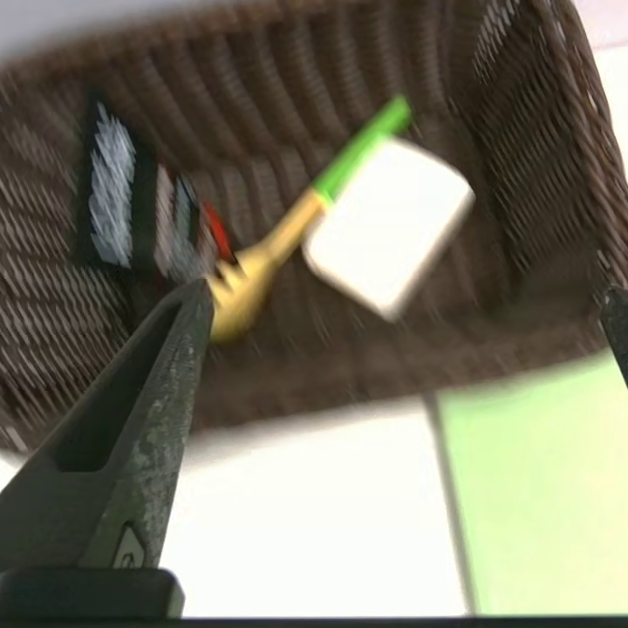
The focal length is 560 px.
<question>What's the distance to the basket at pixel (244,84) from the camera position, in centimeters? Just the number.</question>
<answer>29.7</answer>
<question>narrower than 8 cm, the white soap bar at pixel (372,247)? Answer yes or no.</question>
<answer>Yes.</answer>
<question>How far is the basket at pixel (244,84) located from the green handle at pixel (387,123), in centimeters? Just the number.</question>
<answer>8.9</answer>
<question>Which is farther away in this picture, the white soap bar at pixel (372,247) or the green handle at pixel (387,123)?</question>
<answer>green handle</answer>
